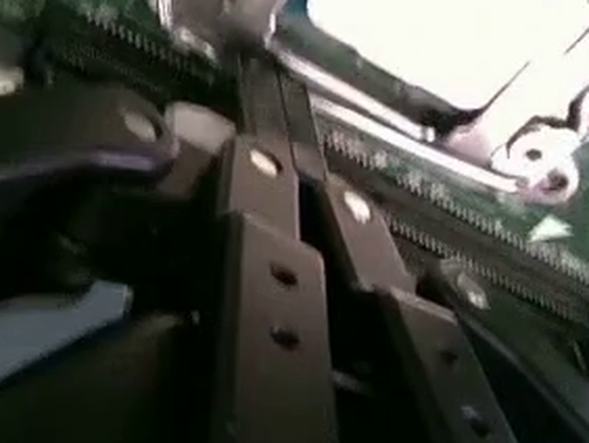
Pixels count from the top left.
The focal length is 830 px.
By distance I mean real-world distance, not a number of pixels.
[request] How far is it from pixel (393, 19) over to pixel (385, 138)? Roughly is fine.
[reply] 1 in
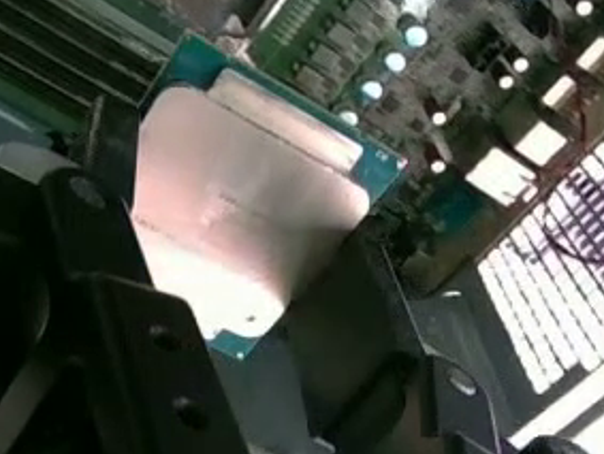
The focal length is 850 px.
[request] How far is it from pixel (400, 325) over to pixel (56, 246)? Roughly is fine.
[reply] 2 in
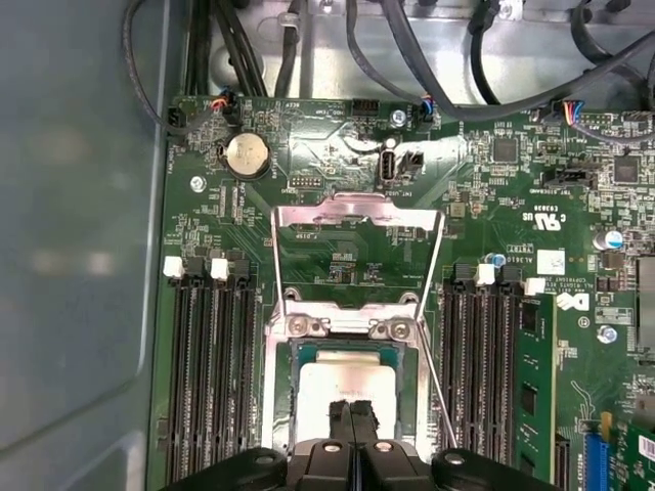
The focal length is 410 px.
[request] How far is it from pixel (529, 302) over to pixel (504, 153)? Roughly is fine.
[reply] 3 in
